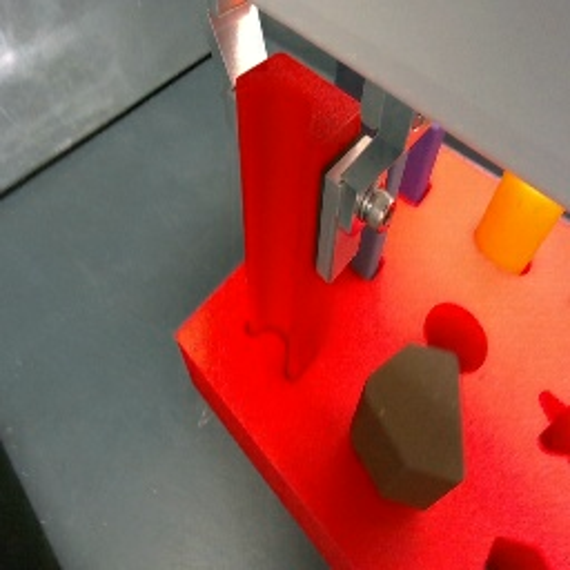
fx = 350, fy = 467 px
Q: Say the depth of point (339, 364). I need it in millimeters.
A: 195 mm
Q: Can you tell how far point (297, 428) is from the camera in millimeters?
A: 178 mm
Q: By what amount is point (112, 114) deeper than point (337, 217) in millimeters?
A: 245 mm
Q: What's the z-distance of point (225, 208) from the camera in millimeters?
A: 320 mm
Q: Please verify whether the lens is less than 300 mm from point (330, 344). True or false?
A: true
Q: What distance is there between point (297, 428) and point (339, 364) in millimeters?
A: 37 mm
